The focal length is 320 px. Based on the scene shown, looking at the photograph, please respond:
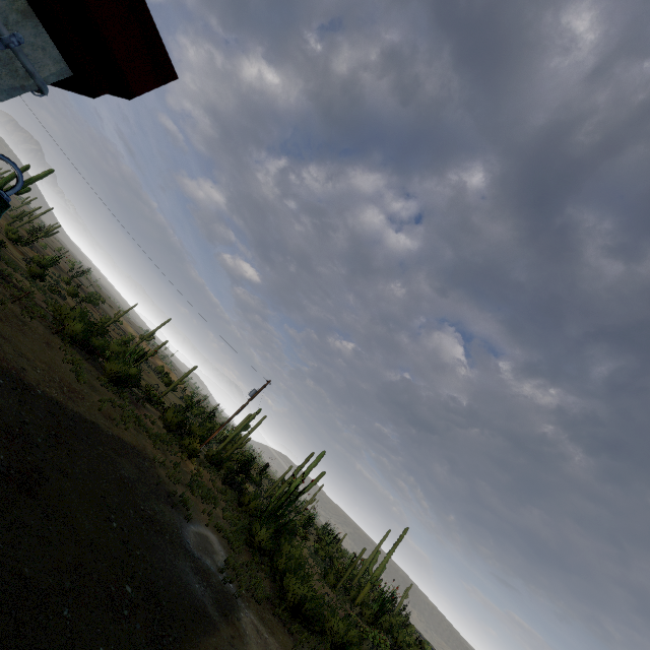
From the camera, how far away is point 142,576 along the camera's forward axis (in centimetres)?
812

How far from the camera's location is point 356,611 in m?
32.1

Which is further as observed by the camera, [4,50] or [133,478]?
[133,478]

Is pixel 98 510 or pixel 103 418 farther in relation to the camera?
pixel 103 418

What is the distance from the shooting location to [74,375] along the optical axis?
16.3 meters

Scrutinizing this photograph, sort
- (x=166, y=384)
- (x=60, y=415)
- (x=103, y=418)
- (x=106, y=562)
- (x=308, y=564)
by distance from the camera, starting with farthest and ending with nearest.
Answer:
1. (x=166, y=384)
2. (x=308, y=564)
3. (x=103, y=418)
4. (x=60, y=415)
5. (x=106, y=562)

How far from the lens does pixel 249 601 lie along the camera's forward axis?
12.9 metres

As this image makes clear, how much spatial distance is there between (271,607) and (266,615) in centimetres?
141

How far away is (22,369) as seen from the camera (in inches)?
456

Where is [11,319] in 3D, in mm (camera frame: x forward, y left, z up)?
(14922, 14386, 256)

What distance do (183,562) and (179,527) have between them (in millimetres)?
2217

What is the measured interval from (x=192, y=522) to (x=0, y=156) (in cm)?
1646

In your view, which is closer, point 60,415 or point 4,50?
point 4,50

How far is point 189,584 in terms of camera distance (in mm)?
9789

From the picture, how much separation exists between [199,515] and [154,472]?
313cm

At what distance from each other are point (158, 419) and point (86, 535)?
753 inches

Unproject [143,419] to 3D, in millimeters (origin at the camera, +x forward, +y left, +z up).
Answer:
(21297, 11880, -6223)

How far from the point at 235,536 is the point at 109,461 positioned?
9.37 m

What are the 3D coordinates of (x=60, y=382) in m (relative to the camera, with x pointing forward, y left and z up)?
(14.05, 11.44, -2.48)

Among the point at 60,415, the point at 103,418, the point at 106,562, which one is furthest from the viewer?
the point at 103,418

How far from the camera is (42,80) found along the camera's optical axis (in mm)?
892

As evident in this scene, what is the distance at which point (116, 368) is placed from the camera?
2116cm

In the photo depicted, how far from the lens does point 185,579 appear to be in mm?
9820
